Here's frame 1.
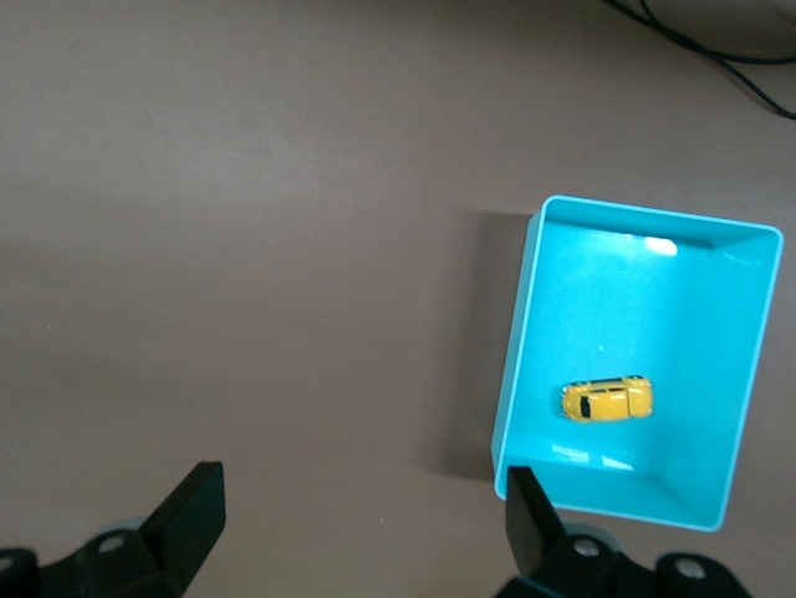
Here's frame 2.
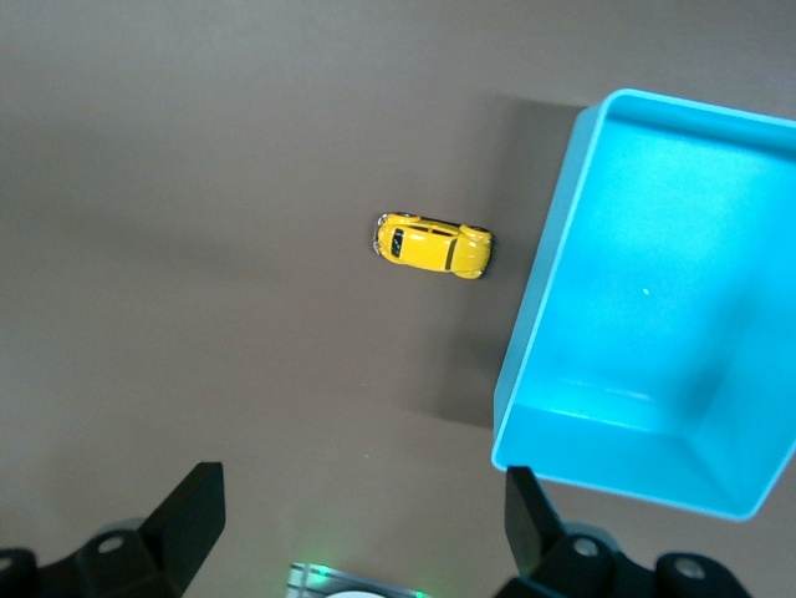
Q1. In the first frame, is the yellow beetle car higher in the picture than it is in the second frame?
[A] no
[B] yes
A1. A

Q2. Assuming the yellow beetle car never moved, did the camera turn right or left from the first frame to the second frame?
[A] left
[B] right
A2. B

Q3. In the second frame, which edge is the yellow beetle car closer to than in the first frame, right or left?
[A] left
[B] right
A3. A

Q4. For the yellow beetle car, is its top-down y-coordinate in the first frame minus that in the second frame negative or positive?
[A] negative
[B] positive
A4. B

